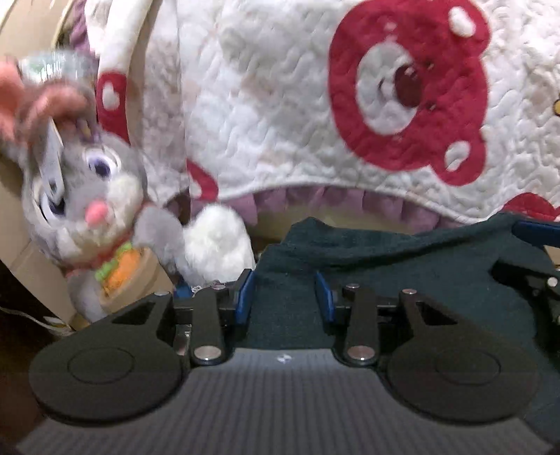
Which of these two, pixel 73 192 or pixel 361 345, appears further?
pixel 73 192

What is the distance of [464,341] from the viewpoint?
0.055m

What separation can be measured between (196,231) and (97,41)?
37.0cm

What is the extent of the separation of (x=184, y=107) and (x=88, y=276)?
257 millimetres

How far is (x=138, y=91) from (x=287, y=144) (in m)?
0.244

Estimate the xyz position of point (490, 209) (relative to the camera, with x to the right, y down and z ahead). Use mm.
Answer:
(288, -9, 277)

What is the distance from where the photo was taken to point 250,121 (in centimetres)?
32.8

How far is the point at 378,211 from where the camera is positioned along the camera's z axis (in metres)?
0.338

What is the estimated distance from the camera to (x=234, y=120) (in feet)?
1.071

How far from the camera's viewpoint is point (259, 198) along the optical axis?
0.379 metres

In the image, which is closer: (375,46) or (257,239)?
(375,46)

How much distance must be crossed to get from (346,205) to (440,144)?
15.5 centimetres

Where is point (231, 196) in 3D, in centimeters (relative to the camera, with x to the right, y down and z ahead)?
(-7.1, -2.7, 36.0)

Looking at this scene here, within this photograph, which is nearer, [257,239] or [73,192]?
[73,192]

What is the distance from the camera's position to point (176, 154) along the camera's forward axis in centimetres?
42.6

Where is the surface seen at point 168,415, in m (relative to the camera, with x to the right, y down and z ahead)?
(-0.023, 0.041, 0.038)

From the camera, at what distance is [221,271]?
11.96 inches

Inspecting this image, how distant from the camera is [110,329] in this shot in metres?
0.060

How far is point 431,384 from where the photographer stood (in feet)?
0.143

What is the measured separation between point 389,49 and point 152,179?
0.435m

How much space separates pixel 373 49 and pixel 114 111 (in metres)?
0.375

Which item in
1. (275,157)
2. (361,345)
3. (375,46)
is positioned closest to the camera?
(361,345)

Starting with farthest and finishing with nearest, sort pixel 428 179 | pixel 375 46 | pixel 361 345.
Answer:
pixel 428 179 > pixel 375 46 > pixel 361 345
